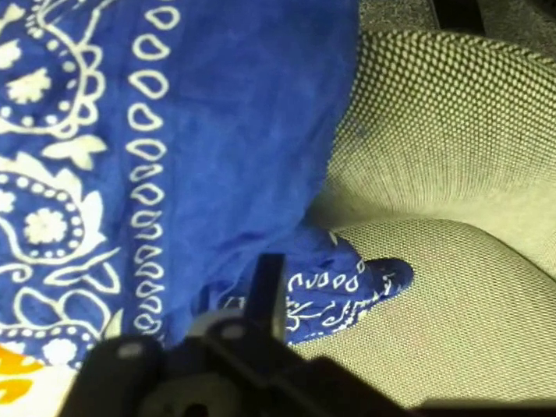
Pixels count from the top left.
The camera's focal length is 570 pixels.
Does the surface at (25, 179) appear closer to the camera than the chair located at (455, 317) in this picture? yep
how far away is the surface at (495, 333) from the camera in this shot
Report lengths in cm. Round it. About 47 cm.
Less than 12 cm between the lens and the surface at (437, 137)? nope
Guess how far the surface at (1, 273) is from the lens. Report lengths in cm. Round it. Maybe 17 cm.
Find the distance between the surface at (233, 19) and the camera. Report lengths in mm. Looks like 156 mm.
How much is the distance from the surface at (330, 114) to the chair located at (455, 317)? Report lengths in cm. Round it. Roughly 35 cm.
